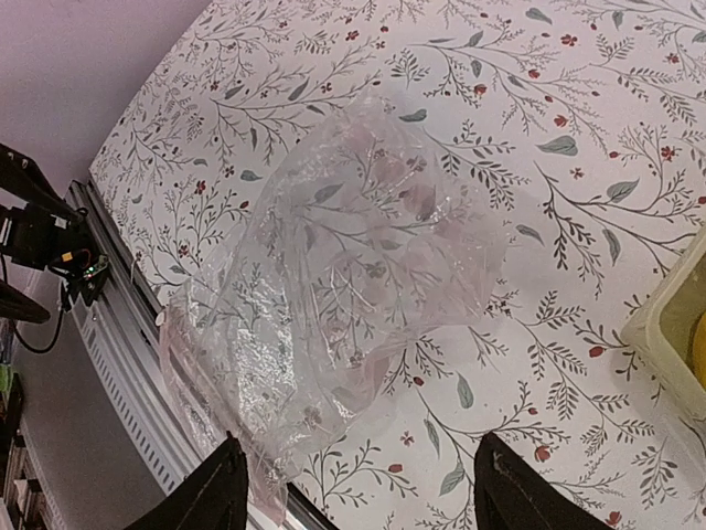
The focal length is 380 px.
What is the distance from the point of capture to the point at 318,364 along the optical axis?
0.978ft

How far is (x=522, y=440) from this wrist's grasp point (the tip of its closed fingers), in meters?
0.187

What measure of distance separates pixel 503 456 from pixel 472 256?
0.679ft

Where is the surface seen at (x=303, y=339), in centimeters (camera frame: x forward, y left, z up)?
(30.9, 4.2, -6.4)

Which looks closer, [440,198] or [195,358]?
[440,198]

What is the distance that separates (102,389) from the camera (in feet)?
1.345

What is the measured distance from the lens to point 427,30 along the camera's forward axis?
33.7cm

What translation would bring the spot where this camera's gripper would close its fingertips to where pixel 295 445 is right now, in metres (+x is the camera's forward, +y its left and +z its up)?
(0.195, 0.051, -0.101)

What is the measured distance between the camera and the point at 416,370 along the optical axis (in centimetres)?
26.6

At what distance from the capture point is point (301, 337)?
12.20 inches

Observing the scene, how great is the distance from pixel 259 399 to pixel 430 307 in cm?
17.0

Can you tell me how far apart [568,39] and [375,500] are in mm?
438

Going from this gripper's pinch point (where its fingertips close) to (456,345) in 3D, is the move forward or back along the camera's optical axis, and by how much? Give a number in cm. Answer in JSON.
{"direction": "forward", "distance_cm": 16.6}

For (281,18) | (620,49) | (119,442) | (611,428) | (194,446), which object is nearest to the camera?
(611,428)

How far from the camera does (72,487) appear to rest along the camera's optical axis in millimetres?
409

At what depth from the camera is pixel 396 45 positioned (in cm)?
34.8

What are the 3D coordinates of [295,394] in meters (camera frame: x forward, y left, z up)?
(0.299, 0.050, -0.110)

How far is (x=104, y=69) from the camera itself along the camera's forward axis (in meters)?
0.524

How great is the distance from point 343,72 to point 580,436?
0.396 metres

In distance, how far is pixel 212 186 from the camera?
401 millimetres

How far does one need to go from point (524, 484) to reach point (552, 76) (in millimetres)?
328

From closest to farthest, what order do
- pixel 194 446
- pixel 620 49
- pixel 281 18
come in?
1. pixel 620 49
2. pixel 194 446
3. pixel 281 18

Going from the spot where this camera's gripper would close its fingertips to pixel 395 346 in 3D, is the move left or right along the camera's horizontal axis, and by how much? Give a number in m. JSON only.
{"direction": "right", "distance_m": 0.029}

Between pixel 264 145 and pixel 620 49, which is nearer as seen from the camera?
pixel 620 49

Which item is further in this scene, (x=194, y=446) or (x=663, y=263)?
(x=194, y=446)

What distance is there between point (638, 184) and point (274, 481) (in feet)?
1.271

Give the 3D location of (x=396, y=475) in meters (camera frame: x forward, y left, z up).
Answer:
(0.251, -0.032, -0.160)
